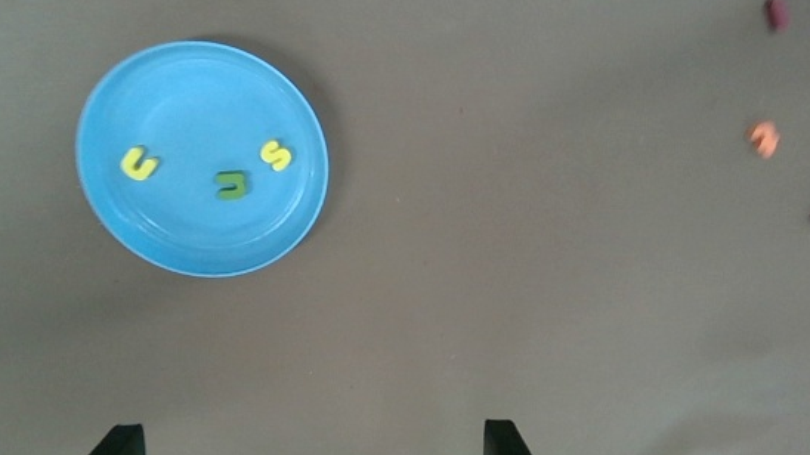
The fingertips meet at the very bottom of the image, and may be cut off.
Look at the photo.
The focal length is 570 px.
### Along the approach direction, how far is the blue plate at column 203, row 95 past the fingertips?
11.9 inches forward.

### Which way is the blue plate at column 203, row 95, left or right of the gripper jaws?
Left, judging by the image.

